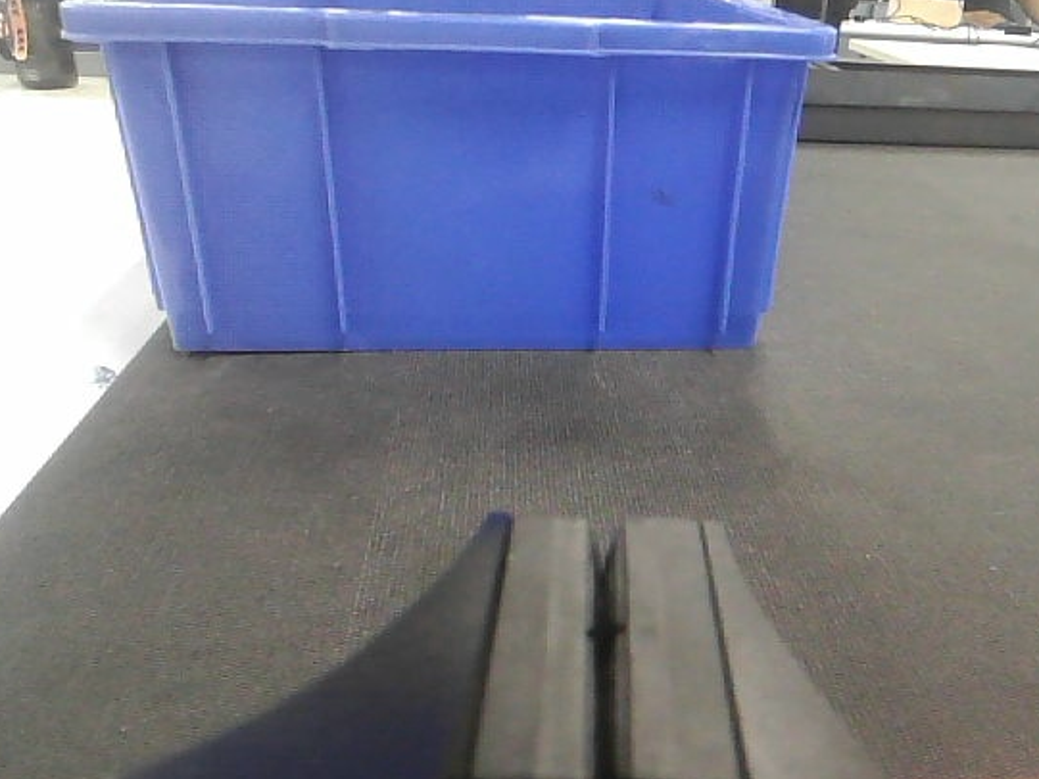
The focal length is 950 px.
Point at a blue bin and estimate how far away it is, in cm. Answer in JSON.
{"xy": [385, 158], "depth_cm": 44.8}
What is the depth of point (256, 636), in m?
0.298
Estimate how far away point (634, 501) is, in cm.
38.0
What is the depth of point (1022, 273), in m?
0.679
